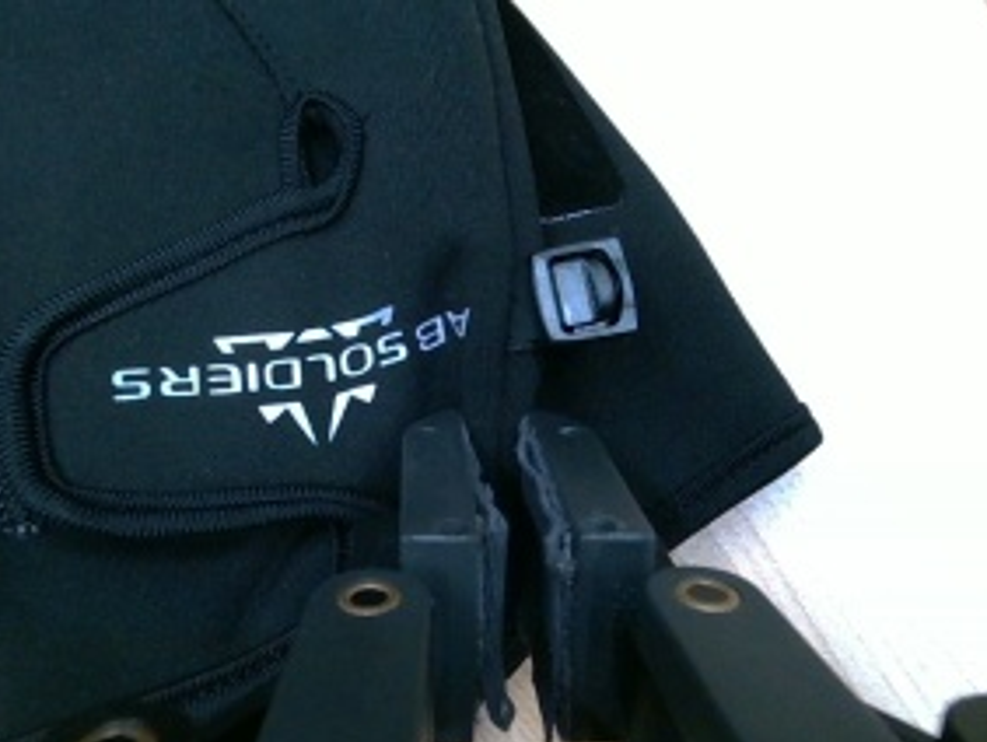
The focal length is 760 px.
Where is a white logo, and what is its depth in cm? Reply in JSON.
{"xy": [285, 362], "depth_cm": 9.1}
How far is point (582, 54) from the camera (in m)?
0.133
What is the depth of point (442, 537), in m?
0.073
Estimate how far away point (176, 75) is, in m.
0.099
